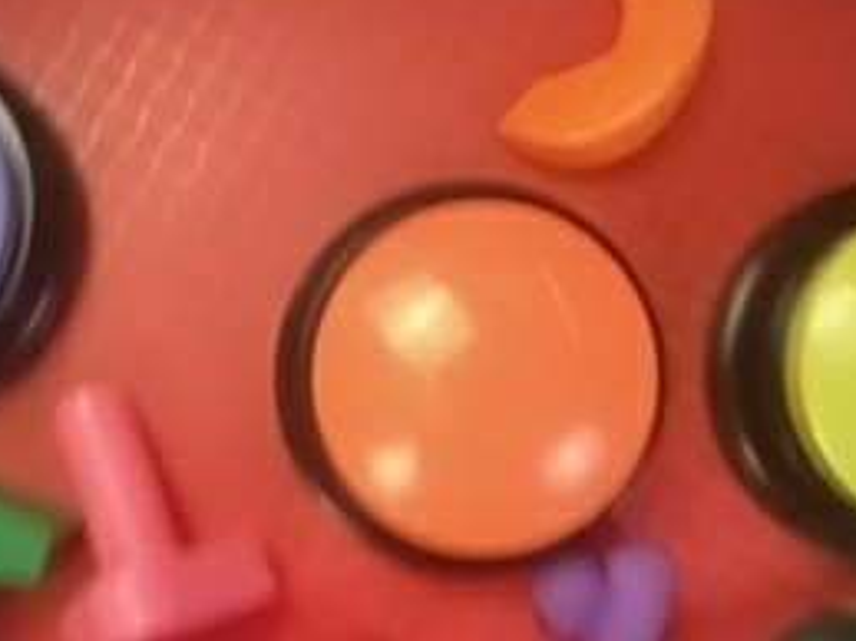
Check whether the orange button measures more than 10 cm from side to side. Format: JSON
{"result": false}

I'd like the distance from the camera to the orange button. (Unit: centimeters) Format: JSON
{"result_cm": 22.4}

